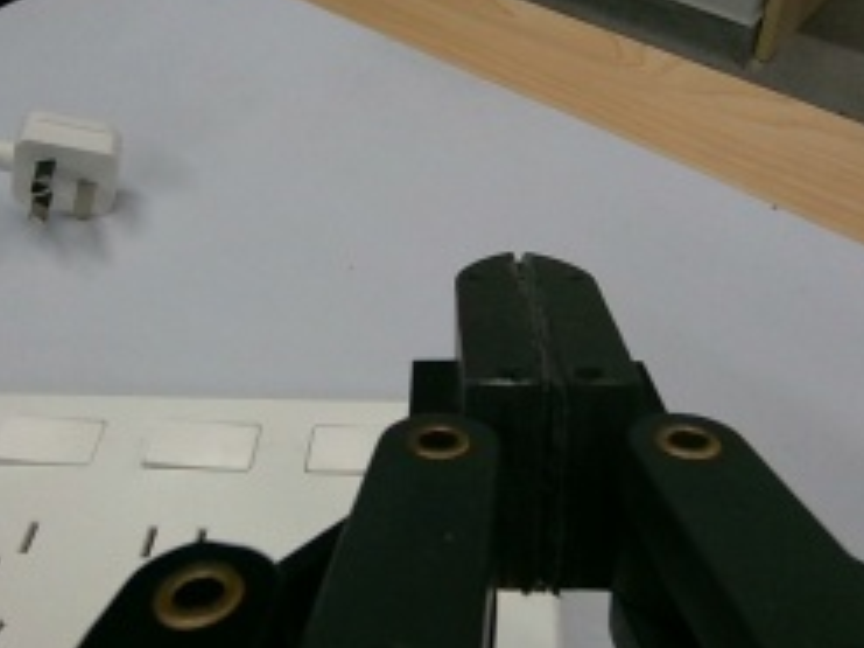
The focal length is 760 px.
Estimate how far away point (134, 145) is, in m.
0.334
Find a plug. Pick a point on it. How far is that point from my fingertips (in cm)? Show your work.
Where the fingertips would meet: pixel (513, 313), depth ≈ 11.2 cm
Plug: pixel (64, 155), depth ≈ 27.9 cm
Forward = object depth − fingertip depth = 27.9 − 11.2 = 16.7 cm
Right of the fingertips ≈ -15.2 cm
Down from the fingertips ≈ -4.8 cm
Straight-line distance = √(forward² + right² + down²) = √(16.7² + (-15.2)² + (-4.8)²) = 23.1 cm
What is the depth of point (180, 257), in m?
0.286
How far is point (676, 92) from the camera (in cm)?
36.8
